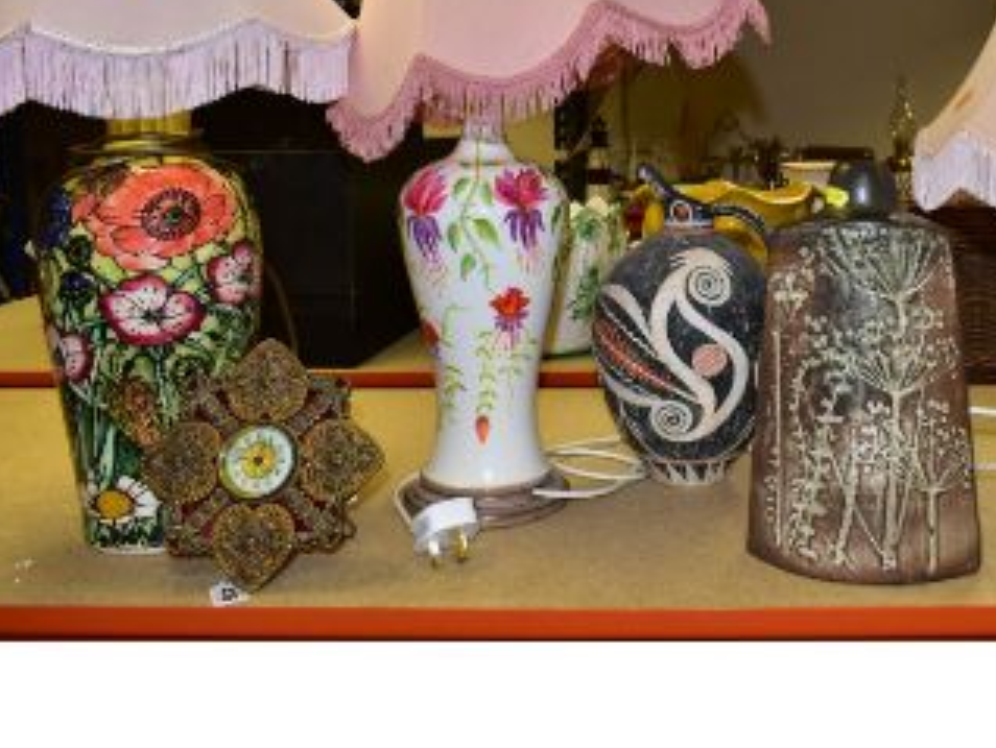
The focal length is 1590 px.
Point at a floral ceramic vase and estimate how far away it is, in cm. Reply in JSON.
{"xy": [142, 311], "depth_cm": 127.1}
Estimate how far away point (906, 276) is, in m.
1.199
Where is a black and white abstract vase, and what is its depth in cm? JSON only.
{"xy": [681, 345], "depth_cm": 134.9}
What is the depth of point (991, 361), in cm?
180.9
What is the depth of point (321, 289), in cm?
180.1
